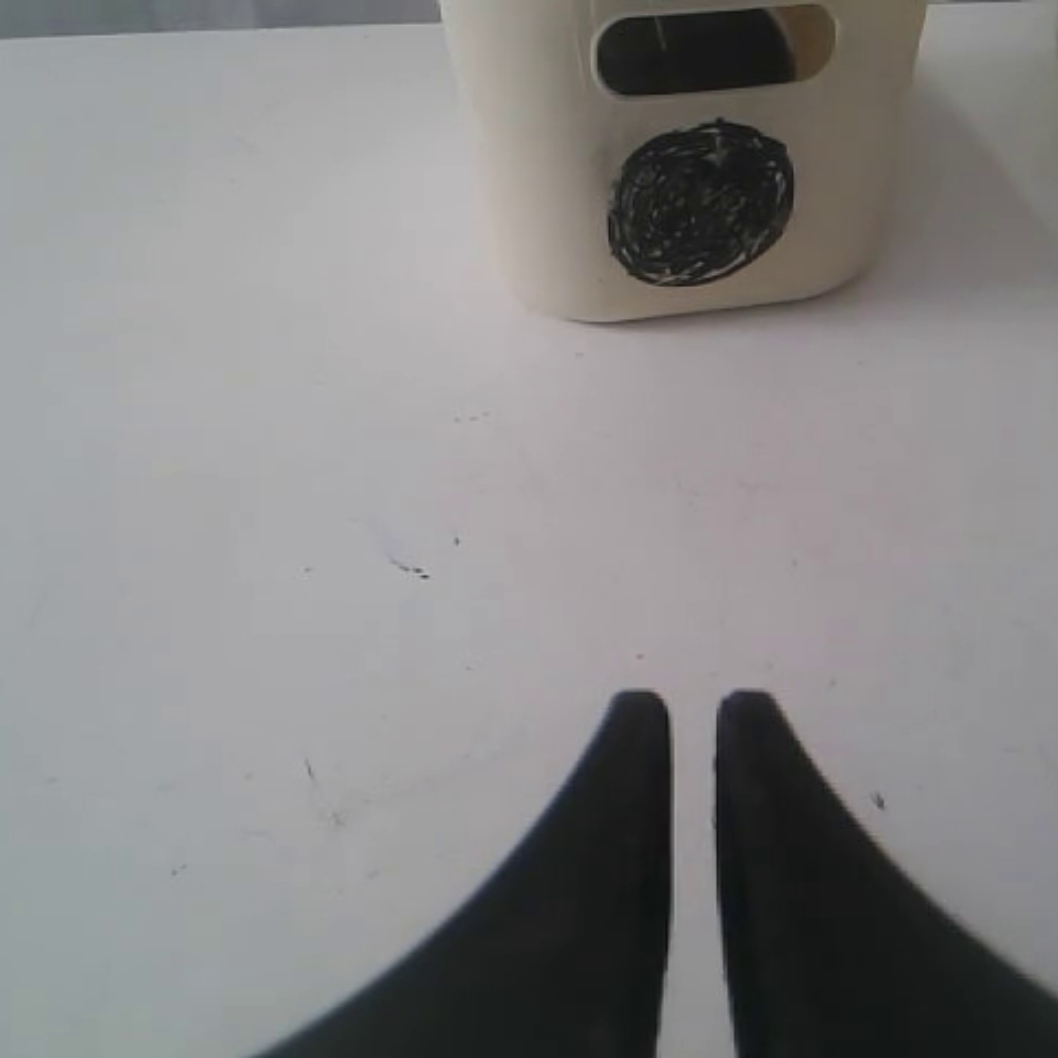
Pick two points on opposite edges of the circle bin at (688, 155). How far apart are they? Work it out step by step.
Actual size ~ 14.7 cm
Edge pixels: (481, 160), (895, 160)
Apparent size = 895 - 481 = 414 px
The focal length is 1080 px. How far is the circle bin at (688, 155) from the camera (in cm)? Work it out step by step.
Distance = focal length * actual size / apparent size = 1080 * 14.7 / 414 = 38.3 cm
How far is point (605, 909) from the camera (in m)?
0.09
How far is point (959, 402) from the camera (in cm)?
38.1
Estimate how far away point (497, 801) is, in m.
0.26
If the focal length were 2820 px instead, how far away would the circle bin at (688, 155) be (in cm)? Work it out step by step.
Distance = focal length * actual size / apparent size = 2820 * 14.7 / 414 = 100.1 cm
